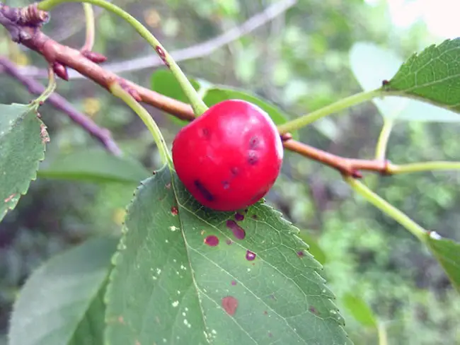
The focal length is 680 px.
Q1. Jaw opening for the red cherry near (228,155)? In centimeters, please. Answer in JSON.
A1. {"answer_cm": 2}

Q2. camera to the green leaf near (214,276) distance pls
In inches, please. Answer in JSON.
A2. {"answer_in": 5}

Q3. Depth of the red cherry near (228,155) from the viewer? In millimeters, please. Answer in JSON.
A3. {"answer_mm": 114}

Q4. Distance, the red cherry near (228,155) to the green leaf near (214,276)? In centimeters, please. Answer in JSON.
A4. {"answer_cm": 2}

